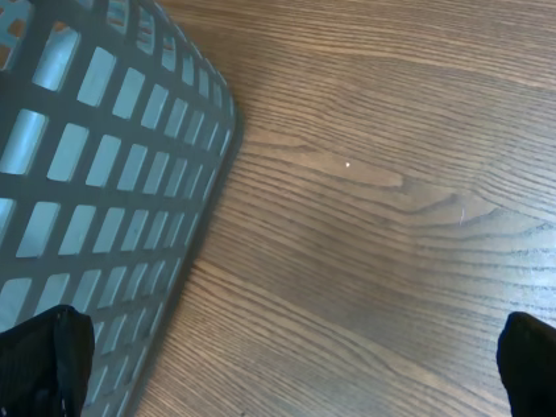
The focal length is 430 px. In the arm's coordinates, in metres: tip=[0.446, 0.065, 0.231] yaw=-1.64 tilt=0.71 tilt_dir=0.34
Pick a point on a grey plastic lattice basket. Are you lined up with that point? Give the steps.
Grey plastic lattice basket: pixel (57, 120)
Spot straight below the gripper: (391, 281)
Error right in the picture ~ -0.114 m
Error up in the picture ~ 0.071 m
Picture right, in the arm's axes = (cos(yaw), sin(yaw)) = (cos(-1.64), sin(-1.64)) = (-0.069, -0.998)
Picture up, in the arm's axes = (-sin(yaw), cos(yaw)) = (0.998, -0.069)
Move = error right * picture right + error up * picture up = -0.114 * (-0.069, -0.998) + 0.071 * (0.998, -0.069) = (0.079, 0.109) m
Target = tip + move = (0.446, 0.065) + (0.079, 0.109) = (0.525, 0.174) m
Distance to move = sqrt(0.079**2 + 0.109**2) = 0.135 m
Lined up (within 0.02 m)? 0.135 >= 0.02, so no
